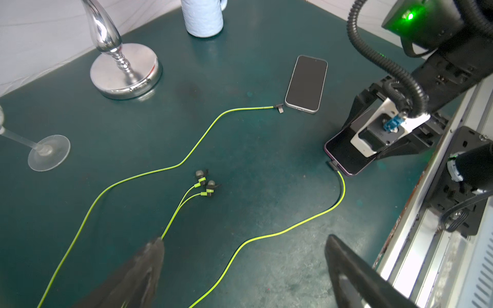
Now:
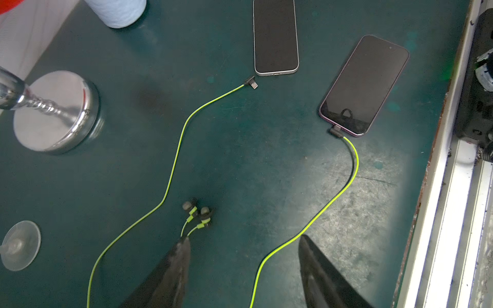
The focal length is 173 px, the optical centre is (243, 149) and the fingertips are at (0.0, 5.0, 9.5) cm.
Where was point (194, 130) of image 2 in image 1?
[224, 123]
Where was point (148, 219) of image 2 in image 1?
[162, 172]
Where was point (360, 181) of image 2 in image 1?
[342, 210]
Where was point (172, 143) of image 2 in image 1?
[203, 126]
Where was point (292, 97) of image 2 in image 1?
[306, 129]
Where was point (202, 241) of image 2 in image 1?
[199, 207]
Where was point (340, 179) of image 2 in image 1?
[326, 202]
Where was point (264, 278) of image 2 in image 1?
[241, 257]
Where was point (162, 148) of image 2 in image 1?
[194, 126]
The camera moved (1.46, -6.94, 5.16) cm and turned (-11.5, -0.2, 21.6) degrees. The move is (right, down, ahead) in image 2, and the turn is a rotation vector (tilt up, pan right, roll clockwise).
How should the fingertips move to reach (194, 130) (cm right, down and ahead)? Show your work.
Match in image 1: (224, 123)
Lens distortion: small
With the camera's turn undone = (224, 123) rotated by (11.5, 0.2, -21.6) degrees = (208, 96)
Disparity in y = 96 − 130 = -34 px
Pixels from centre = 96 − 149 = -53 px
Depth = (focal length × move down − pixels from centre × move ahead) / disparity = (173 × (-6.94) − (-53) × 5.16) / (-34) = (-1200.62 − (-273.48)) / (-34) = -927.14 / (-34) = 27.3 cm
Right of the camera ≈ -7.9 cm
Down from the camera ≈ -2.8 cm
Offset = (right, down, depth) − fingertips = (-7.9, -2.8, 27.3) − (0.0, 5.0, 9.5) = (-7.9, -7.8, 17.8) cm
Would the fingertips close on that exact spot? no
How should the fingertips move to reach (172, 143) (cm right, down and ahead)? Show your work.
Match in image 1: (203, 126)
Lens distortion: small
With the camera's turn undone = (203, 126) rotated by (11.5, 0.2, -21.6) degrees = (190, 107)
Disparity in y = 107 − 143 = -36 px
Pixels from centre = 107 − 149 = -42 px
Depth = (focal length × move down − pixels from centre × move ahead) / disparity = (173 × (-6.94) − (-42) × 5.16) / (-36) = (-1200.62 − (-216.72)) / (-36) = -983.9 / (-36) = 27.3 cm
Right of the camera ≈ -11.3 cm
Down from the camera ≈ -0.8 cm
Offset = (right, down, depth) − fingertips = (-11.3, -0.8, 27.3) − (0.0, 5.0, 9.5) = (-11.3, -5.8, 17.8) cm
Would the fingertips close on that exact spot? no
